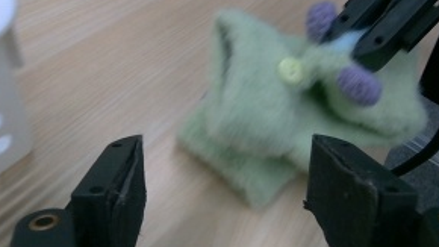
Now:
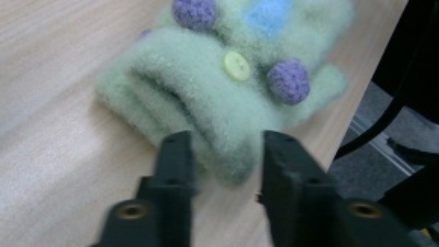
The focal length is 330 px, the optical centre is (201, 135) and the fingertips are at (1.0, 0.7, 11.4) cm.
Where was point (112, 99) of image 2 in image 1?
[191, 144]
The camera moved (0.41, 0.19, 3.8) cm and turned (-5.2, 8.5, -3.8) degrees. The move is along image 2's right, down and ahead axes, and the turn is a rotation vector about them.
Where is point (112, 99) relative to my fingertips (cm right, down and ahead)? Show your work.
Match in image 1: (191, 144)
Lens distortion: small
Corrected for the turn = (191, 144) rotated by (5.2, -8.5, 3.8) degrees = (142, 112)
Parallax in x = 142 - 112 = 30 px
Pixels from centre = 142 - 201 = -59 px
Depth = (focal length · move right - pixels from centre · move ahead) / parallax = (330 · 0.41 - (-59) · 3.8) / 30 = (135.3 - (-224.2)) / 30 = 359.5 / 30 = 12.0 cm
Right of the camera = (x - centre x) · depth / focal length = (112 - 201) · 12.0 / 330 = -3.2 cm
Down from the camera = (y - centre y) · depth / focal length = (99 - 135) · 12.0 / 330 = -1.3 cm
From the fingertips = (right, down, depth) - fingertips = (-3.2, -1.3, 12.0) - (1.0, 0.7, 11.4) = (-4.2, -2.0, 0.6) cm
Between the fingers? maybe
